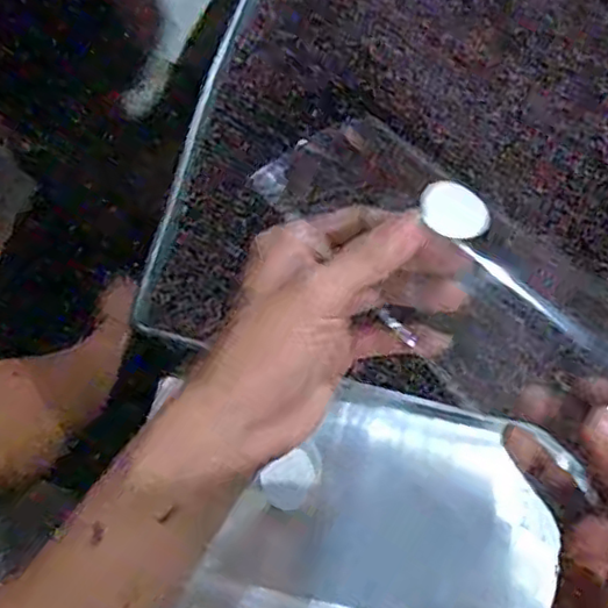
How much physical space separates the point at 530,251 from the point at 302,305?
10.52 inches

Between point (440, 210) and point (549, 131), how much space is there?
256 millimetres

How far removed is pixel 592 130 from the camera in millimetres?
524

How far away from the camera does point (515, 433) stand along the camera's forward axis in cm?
32.2

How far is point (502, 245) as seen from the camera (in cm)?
50.9

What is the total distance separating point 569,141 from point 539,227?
7.2 cm

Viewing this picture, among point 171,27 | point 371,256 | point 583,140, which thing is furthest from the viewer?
point 171,27

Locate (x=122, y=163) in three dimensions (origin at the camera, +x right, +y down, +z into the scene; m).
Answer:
(-0.194, -0.155, 0.816)

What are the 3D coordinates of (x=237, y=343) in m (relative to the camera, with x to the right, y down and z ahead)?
(-0.026, 0.015, 0.299)

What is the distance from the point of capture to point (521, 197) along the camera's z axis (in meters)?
0.512

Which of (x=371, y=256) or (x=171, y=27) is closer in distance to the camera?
(x=371, y=256)

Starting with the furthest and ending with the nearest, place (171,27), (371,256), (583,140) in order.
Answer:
(171,27) > (583,140) > (371,256)

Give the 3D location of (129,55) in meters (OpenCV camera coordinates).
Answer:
(-0.173, -0.251, 0.750)

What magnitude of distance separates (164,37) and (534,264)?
0.454m

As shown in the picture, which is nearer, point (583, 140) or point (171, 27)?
point (583, 140)

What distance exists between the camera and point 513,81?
21.50 inches

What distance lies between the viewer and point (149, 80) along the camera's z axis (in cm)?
78.5

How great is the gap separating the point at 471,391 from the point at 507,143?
0.257m

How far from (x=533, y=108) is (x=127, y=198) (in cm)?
48.0

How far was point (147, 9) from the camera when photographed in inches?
28.47

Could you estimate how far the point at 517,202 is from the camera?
511 millimetres

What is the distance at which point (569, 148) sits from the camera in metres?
0.522
